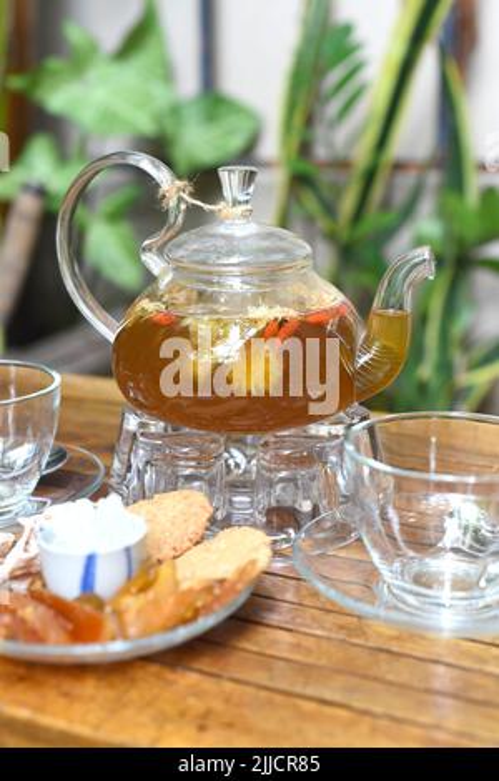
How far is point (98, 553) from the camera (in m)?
0.758
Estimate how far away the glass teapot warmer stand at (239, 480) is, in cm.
89.1
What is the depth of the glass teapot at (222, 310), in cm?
87.0
